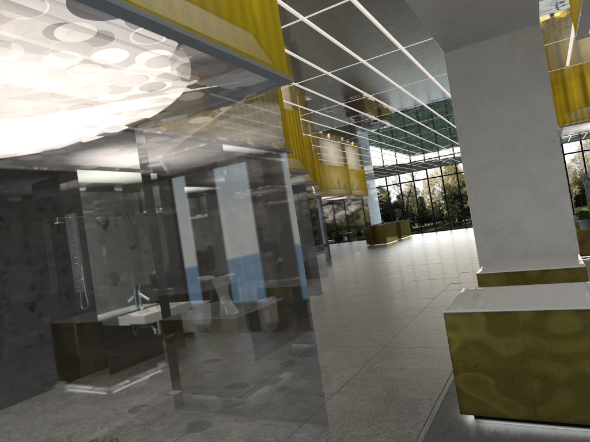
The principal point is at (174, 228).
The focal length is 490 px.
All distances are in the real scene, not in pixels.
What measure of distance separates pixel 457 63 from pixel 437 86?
566 cm

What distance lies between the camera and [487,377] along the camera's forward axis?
4848 millimetres

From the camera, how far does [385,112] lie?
17.8 m

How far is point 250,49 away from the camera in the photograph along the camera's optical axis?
16.0 ft

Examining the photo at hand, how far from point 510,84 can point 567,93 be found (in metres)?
8.01

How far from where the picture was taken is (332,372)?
24.2ft

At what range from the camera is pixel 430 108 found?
18.5m

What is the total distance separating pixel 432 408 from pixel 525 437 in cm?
103

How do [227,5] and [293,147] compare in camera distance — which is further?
[293,147]

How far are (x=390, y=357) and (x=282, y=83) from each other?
4761 mm

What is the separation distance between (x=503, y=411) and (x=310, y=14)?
6888 mm

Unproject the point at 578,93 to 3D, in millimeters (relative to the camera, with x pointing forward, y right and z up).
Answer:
(14975, 12278, 4115)

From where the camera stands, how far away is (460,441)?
15.2ft

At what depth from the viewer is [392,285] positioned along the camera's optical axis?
50.3ft

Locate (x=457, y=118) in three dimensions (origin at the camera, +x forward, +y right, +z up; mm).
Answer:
(10113, 5801, 2257)

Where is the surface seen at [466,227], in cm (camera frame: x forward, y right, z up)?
(4406, 2612, 8)

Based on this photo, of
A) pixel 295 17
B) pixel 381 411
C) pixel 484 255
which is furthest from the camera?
pixel 484 255

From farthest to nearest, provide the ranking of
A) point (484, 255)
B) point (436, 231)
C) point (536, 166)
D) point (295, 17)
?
point (436, 231)
point (484, 255)
point (536, 166)
point (295, 17)

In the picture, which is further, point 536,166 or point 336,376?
point 536,166

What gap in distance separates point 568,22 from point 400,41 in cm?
395

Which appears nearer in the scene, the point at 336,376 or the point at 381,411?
the point at 381,411

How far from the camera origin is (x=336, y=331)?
10.1 meters

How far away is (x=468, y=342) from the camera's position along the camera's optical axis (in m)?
4.92
